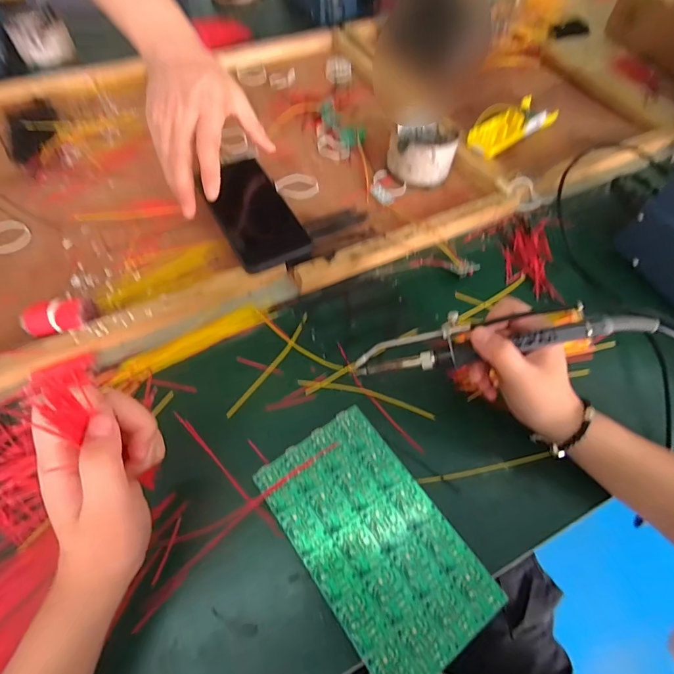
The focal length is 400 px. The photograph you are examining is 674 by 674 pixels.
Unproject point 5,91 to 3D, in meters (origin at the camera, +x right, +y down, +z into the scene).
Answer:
(-0.475, -0.352, 0.576)

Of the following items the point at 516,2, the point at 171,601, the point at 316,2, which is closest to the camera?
the point at 171,601

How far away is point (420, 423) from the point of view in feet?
1.239

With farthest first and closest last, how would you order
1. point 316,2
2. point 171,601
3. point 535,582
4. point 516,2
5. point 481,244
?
point 316,2 > point 516,2 > point 481,244 > point 535,582 > point 171,601

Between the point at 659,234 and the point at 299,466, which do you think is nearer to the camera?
the point at 299,466

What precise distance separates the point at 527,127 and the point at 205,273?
478 mm

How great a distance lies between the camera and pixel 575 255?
1.530 feet

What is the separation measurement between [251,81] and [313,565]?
67.1cm

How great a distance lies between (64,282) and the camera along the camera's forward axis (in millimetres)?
413

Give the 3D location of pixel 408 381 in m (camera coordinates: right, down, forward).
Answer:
(0.068, 0.042, 0.381)

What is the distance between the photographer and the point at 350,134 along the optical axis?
559mm

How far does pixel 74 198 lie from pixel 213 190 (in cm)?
20.0

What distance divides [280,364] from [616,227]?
41.5cm

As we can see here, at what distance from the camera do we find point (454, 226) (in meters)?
0.463

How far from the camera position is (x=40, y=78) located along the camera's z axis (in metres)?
0.597

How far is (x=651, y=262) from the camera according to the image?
43.7 cm

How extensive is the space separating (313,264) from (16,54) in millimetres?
667

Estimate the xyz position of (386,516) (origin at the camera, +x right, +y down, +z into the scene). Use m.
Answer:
(0.038, 0.136, 0.306)

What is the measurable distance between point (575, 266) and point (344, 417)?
33.1 centimetres

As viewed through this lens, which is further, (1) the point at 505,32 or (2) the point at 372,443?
(1) the point at 505,32

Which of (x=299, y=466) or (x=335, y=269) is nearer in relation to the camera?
(x=299, y=466)

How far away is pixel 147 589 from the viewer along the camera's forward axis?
0.284 metres

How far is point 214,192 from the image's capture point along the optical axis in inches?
16.28
